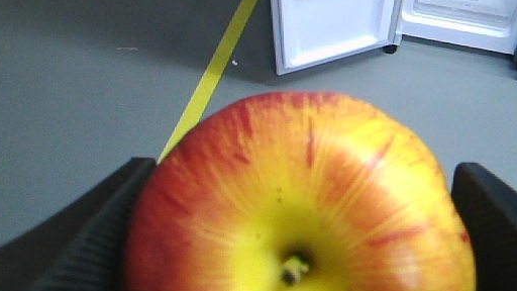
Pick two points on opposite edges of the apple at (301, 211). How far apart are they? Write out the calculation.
Physical size ≈ 6.1 cm
Endpoints: (133, 211), (455, 211)
Size in pixels = 455 - 133 = 322 px
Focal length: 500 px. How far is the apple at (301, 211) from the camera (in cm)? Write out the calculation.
Depth = focal length * physical size / size in pixels = 500 * 6.1 / 322 = 9.5 cm
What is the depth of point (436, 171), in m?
0.102
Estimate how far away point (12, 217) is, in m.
1.270
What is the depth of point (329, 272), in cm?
9.1
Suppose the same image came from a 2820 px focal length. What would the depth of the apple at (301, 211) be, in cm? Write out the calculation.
Depth = focal length * physical size / size in pixels = 2820 * 6.1 / 322 = 53.4 cm
